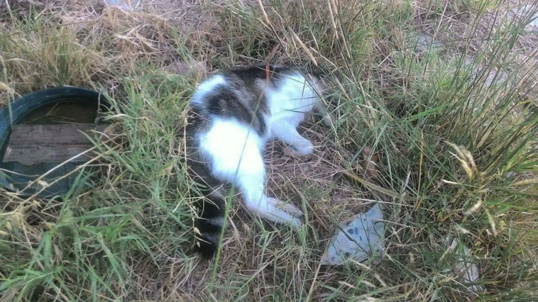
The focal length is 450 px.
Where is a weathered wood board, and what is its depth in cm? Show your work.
Location: (50, 143)
Opposite edges: (6, 149), (108, 125)
Apparent size = sqrt((108 - 6)**2 + (149 - 125)**2) = 105 px
Physical size ~ 18.6 cm
Distance = focal length * physical size / apparent size = 450 * 18.6 / 105 = 79.7 cm
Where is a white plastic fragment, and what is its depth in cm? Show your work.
Location: (357, 238)
Opposite edges: (322, 264), (382, 218)
Apparent size = sqrt((382 - 322)**2 + (264 - 218)**2) = 76 px
Physical size ~ 13.1 cm
Distance = focal length * physical size / apparent size = 450 * 13.1 / 76 = 77.6 cm
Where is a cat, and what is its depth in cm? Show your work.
Location: (245, 139)
Opposite edges: (200, 254), (276, 66)
Apparent size = sqrt((276 - 200)**2 + (254 - 66)**2) = 203 px
Physical size ~ 37.2 cm
Distance = focal length * physical size / apparent size = 450 * 37.2 / 203 = 82.5 cm
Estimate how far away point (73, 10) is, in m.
0.986
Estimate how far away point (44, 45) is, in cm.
84.6
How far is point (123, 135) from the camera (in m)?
0.774
